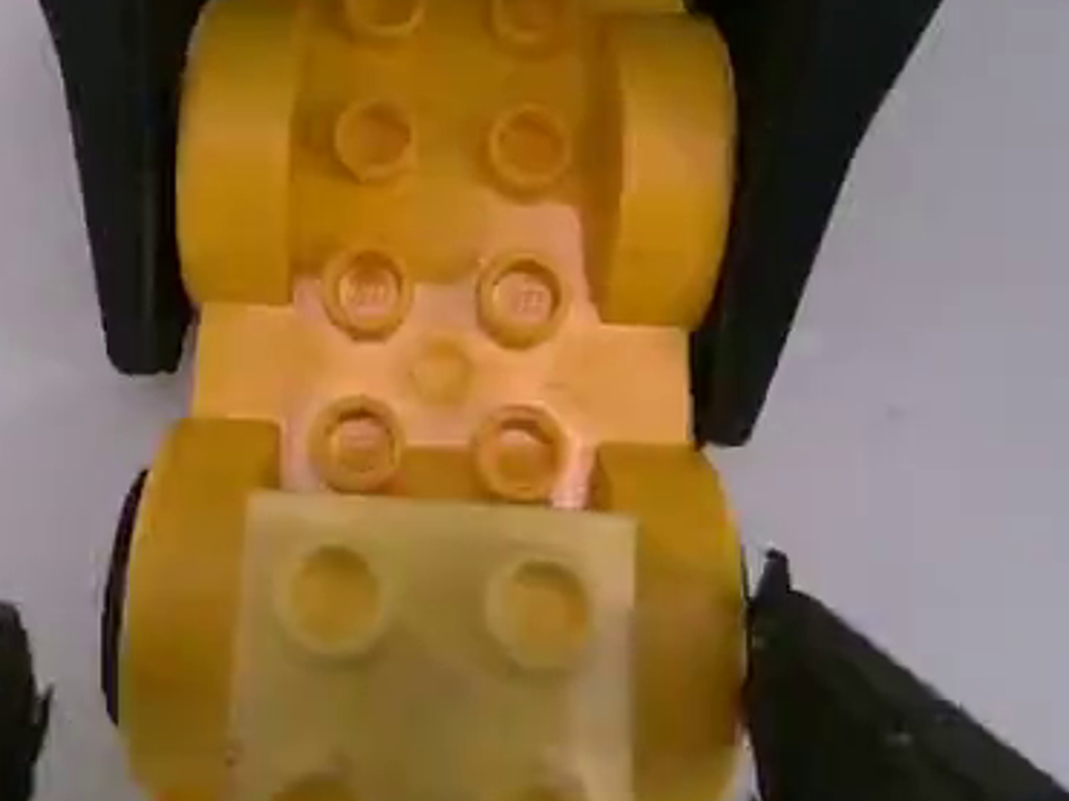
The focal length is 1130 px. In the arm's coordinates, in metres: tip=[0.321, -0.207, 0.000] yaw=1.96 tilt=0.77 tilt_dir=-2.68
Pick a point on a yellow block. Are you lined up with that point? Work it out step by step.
Yellow block: pixel (427, 759)
Spot straight below the gripper: (390, 658)
Error right in the image ≈ 0.003 m
Error up in the image ≈ -0.007 m
Image right, in the arm's axes = (cos(yaw), sin(yaw)) = (cos(1.96), sin(1.96)) = (-0.379, 0.925)
Image up, in the arm's axes = (-sin(yaw), cos(yaw)) = (-0.925, -0.379)
Move = error right * image right + error up * image up = 0.003 * (-0.379, 0.925) + (-0.007) * (-0.925, -0.379) = (0.005, 0.005) m
Target = tip + move = (0.321, -0.207) + (0.005, 0.005) = (0.326, -0.202) m
Length of the move = sqrt(0.005^2 + 0.005^2) = 0.007 m
Lined up (within 0.02 m)? 0.007 < 0.02, so yes
